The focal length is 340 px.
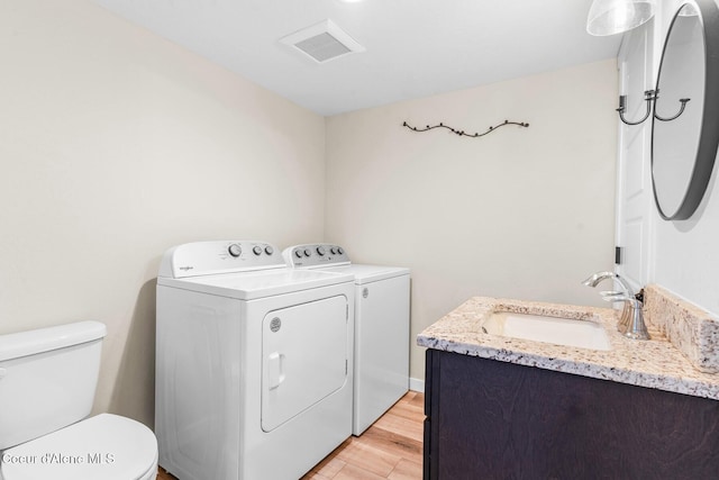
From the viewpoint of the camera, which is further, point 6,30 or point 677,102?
point 6,30

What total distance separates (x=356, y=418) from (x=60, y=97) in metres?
2.17

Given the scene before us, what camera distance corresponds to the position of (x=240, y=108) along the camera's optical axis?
7.48 feet

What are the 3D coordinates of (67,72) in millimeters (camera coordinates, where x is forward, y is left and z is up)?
(1509, 1275, 732)

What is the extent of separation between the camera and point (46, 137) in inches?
57.1

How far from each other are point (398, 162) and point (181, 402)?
2075mm

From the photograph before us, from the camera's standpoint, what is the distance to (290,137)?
269 cm

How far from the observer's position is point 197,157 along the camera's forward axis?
203 centimetres

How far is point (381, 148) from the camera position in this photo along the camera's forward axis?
2.76m

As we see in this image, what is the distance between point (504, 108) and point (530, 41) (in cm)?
50

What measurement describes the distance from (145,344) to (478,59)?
2.43m

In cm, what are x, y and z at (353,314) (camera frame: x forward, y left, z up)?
(199, 4, -43)

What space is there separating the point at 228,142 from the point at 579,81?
2.19m

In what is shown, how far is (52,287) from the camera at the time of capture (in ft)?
4.83

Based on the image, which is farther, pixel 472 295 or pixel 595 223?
pixel 472 295

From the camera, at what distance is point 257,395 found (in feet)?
4.71

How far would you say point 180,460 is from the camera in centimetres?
163

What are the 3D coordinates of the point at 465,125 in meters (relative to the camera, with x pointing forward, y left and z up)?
(2.42, -0.74, 0.80)

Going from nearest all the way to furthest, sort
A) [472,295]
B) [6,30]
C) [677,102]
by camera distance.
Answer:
1. [677,102]
2. [6,30]
3. [472,295]

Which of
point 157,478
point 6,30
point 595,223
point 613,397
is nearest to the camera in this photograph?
point 613,397

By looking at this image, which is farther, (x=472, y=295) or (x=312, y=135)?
(x=312, y=135)

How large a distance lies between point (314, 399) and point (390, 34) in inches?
74.3

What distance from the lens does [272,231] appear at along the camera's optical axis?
2.53 metres
